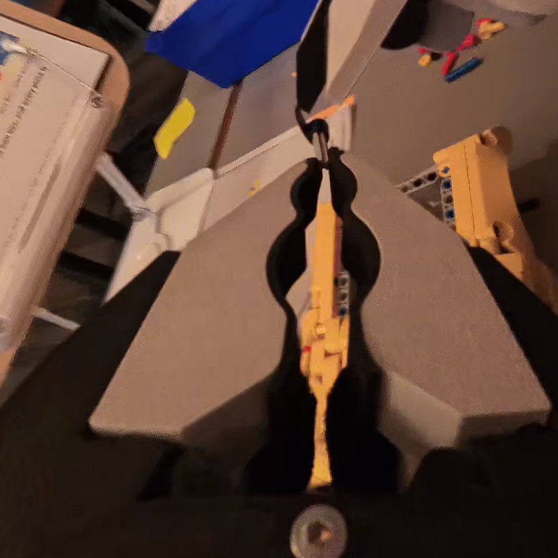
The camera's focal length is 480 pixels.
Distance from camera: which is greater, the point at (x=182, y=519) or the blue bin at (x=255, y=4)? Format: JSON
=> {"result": "blue bin at (x=255, y=4)"}
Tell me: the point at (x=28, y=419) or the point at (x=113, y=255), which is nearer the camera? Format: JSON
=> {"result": "point at (x=28, y=419)"}
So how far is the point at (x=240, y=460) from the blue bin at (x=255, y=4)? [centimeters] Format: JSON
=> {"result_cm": 45.3}
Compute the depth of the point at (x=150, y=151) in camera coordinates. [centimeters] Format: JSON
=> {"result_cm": 239.6}
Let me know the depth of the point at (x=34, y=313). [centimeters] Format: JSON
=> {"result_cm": 41.8}
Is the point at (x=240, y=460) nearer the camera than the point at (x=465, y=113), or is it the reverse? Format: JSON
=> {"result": "point at (x=240, y=460)"}
